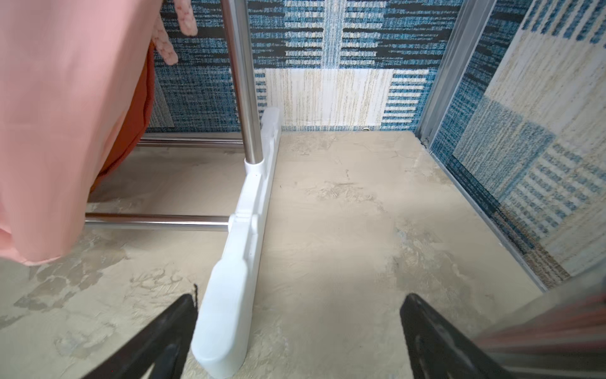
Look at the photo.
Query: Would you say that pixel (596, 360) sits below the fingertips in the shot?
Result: Yes
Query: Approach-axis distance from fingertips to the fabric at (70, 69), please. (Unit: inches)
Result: Roughly 3.1 in
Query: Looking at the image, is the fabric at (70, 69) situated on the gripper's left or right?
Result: Left
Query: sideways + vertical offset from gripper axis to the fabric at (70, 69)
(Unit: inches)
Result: Left 5.5 in, up 3.6 in
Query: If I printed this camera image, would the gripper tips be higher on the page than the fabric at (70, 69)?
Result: No
